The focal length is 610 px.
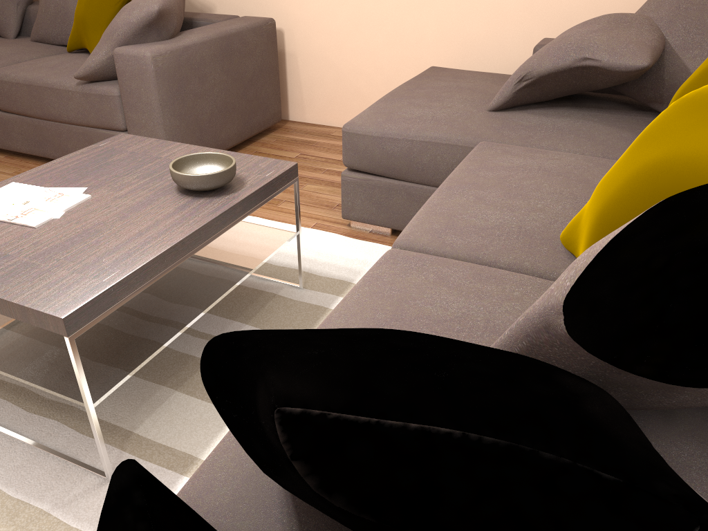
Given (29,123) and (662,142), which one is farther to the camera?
(29,123)

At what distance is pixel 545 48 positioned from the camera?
2.64 m

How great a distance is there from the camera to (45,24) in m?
4.24

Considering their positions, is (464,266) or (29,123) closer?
(464,266)

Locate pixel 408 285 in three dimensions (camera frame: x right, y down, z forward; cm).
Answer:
(14, 5, 154)

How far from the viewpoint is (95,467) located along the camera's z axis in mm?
1739

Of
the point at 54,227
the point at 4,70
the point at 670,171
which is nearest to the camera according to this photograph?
the point at 670,171

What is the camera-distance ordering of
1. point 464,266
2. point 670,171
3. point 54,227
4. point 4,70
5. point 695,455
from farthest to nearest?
point 4,70 → point 54,227 → point 464,266 → point 670,171 → point 695,455

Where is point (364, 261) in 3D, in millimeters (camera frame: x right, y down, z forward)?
(45, -17, 2760)

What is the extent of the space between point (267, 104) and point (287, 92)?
399 mm

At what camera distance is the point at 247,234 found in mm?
2416

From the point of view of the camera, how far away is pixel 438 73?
3.50m

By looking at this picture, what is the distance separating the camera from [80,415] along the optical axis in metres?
1.92

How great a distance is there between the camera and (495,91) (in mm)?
3043

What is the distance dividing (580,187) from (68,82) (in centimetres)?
284

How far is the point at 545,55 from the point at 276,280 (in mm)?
1471

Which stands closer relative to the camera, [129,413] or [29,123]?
[129,413]

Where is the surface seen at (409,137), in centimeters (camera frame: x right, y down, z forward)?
(24, -56, 267)

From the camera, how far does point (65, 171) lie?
2.22 metres

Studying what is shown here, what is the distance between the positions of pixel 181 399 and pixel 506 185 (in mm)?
1276

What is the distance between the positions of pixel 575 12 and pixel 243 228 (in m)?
2.38

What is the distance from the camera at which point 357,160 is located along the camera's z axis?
2.84 metres

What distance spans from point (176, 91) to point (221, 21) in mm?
861
